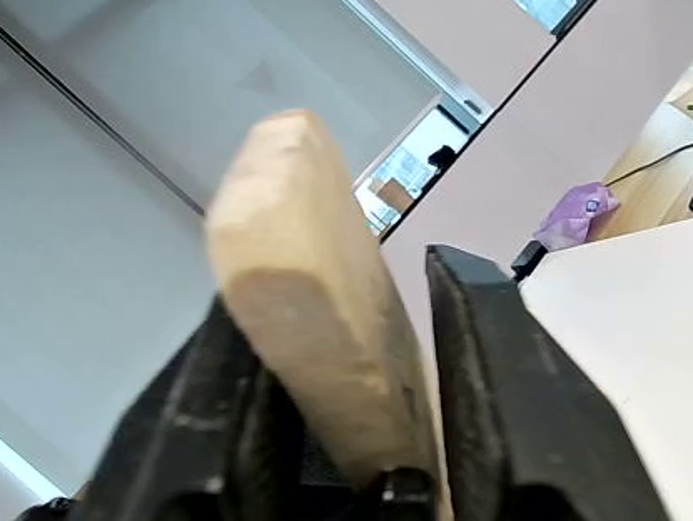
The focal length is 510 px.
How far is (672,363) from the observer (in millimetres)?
469

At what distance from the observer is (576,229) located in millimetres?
872

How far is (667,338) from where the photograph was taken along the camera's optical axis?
497 millimetres

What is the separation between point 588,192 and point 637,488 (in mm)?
961

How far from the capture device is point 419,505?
68 millimetres

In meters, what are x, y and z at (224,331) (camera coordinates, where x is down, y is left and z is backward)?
(0.009, 0.015, -0.065)

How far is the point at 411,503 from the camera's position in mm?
68

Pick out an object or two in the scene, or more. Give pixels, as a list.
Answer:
- round-ended pale wooden leg (298, 219)

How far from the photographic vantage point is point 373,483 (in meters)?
0.070

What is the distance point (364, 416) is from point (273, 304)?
0.021 meters

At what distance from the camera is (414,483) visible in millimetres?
70

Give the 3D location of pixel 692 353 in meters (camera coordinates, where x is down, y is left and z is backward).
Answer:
(0.084, -0.312, -0.454)

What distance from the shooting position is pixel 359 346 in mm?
61
